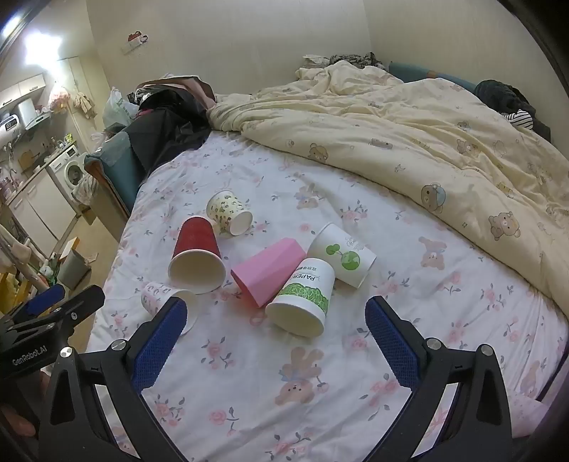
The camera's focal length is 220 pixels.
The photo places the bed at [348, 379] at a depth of 20 cm.
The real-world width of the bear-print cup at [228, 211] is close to 6 cm.
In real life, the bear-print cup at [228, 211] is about 9 cm long.
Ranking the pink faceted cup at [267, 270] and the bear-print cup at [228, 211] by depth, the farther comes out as the bear-print cup.
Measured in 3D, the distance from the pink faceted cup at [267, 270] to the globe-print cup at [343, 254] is 10 cm.
